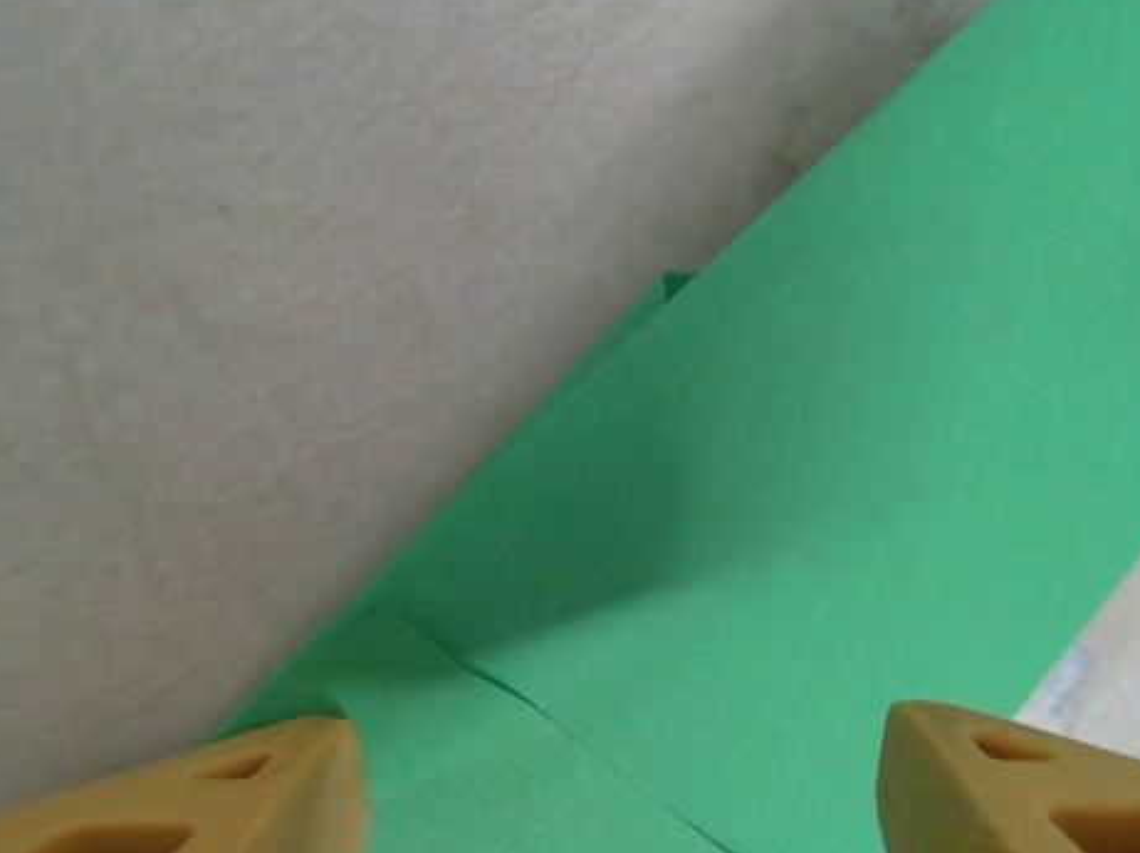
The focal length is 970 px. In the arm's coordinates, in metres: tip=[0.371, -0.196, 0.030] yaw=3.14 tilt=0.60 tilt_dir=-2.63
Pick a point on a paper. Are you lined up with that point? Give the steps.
Paper: pixel (851, 478)
Spot straight below the gripper: (553, 696)
Gap right in the picture ≈ 0.039 m
Gap up in the picture ≈ 0.020 m
Picture right, in the arm's axes = (cos(yaw), sin(yaw)) = (cos(3.14), sin(3.14)) = (-1.000, 0.002)
Picture up, in the arm's axes = (-sin(yaw), cos(yaw)) = (-0.002, -1.000)
Move = gap right × picture right + gap up × picture up = 0.039 × (-1.000, 0.002) + 0.020 × (-0.002, -1.000) = (-0.039, -0.020) m
Target = tip + move = (0.371, -0.196) + (-0.039, -0.020) = (0.332, -0.216) m
Length of the move = √((-0.039)² + (-0.020)²) = 0.044 m
Lined up (within 0.02 m)? 0.044 ≥ 0.02, so no
